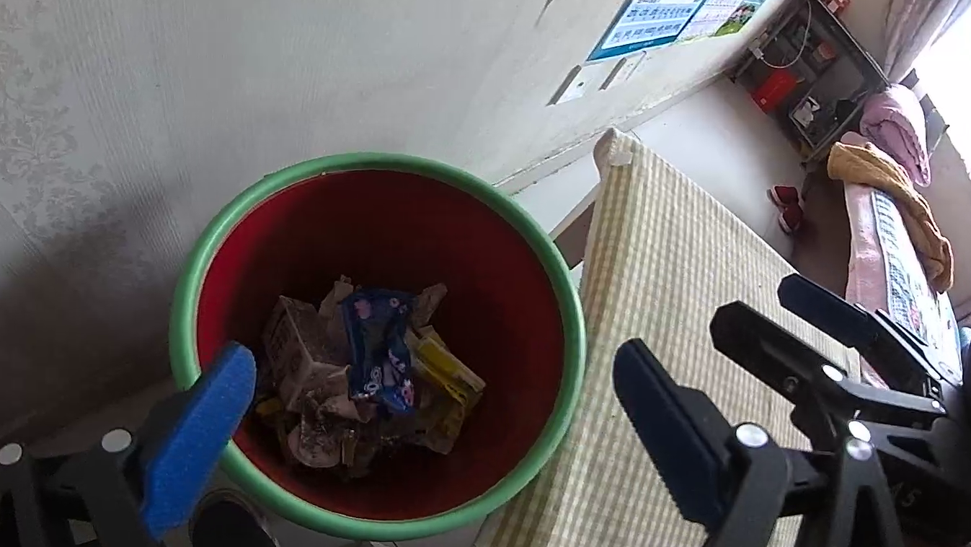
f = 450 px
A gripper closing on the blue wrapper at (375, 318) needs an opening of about 4.5 cm.
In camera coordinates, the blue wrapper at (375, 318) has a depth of 33.8 cm.
